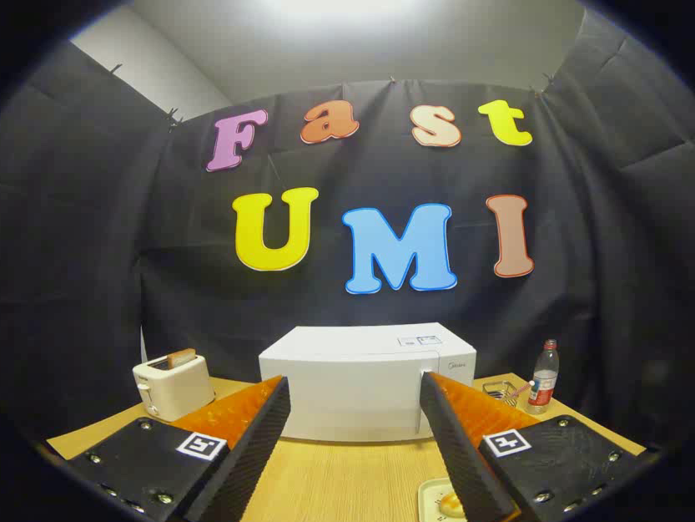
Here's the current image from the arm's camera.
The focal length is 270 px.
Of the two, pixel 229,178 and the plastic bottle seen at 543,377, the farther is pixel 229,178.
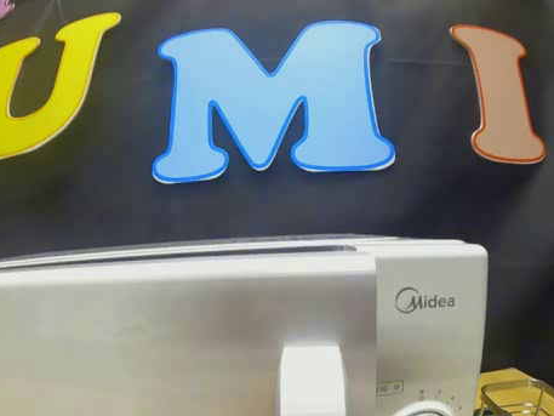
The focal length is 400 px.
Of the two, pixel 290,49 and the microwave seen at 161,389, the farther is pixel 290,49.
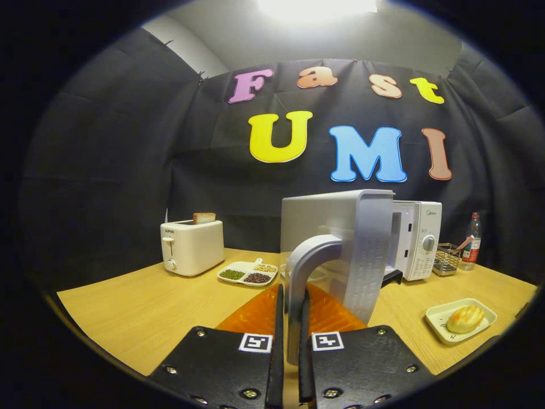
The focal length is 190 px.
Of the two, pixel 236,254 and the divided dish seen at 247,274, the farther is pixel 236,254.
